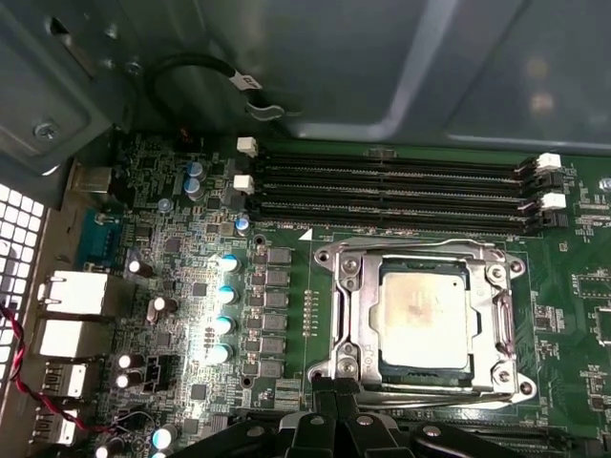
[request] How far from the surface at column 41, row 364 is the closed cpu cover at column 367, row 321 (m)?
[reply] Approximately 0.139m
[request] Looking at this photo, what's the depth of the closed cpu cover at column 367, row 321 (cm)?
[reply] Approximately 17.1cm
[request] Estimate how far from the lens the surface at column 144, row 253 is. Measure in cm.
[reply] Approximately 18.7cm
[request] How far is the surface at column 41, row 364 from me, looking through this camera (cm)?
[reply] Approximately 15.4cm
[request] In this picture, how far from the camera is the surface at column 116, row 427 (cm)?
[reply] Approximately 15.0cm
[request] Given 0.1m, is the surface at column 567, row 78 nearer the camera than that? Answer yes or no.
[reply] No
